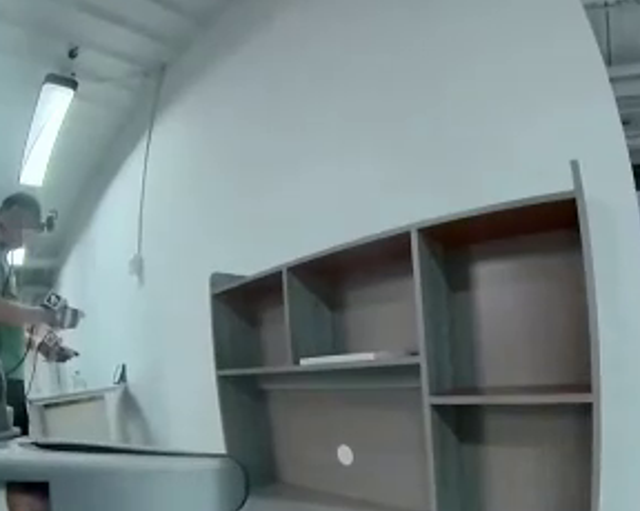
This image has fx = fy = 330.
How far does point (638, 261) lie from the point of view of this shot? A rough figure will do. approximately 39 cm
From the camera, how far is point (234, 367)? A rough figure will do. approximately 89 cm
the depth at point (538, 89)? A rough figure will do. approximately 57 cm
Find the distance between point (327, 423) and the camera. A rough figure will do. approximately 74 cm
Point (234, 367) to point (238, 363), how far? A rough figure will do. approximately 2 cm
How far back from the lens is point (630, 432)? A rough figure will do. approximately 32 cm
